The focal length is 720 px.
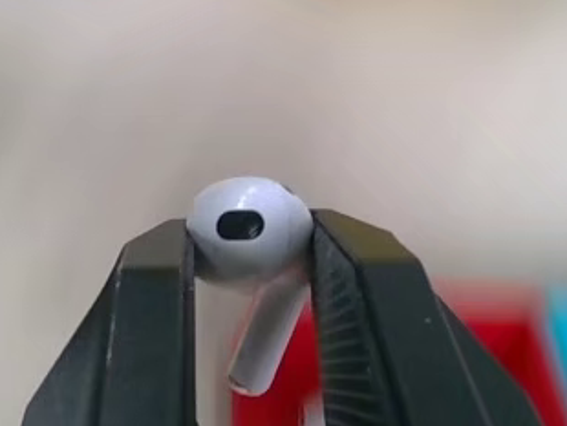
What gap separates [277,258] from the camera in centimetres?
9.9

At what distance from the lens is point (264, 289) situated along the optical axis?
10.7cm

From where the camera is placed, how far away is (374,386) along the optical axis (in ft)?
0.23

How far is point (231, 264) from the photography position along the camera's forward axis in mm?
98

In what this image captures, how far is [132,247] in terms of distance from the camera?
0.282 ft

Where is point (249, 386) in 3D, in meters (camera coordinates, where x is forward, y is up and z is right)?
(0.119, -0.028, -0.006)

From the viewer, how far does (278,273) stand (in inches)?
3.99

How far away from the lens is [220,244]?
98mm

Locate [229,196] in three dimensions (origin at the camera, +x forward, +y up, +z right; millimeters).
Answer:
(99, 2, -8)

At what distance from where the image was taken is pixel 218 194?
0.327 ft

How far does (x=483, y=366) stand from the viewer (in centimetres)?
6.9

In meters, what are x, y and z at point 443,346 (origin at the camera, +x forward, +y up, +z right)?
(0.069, -0.012, 0.015)
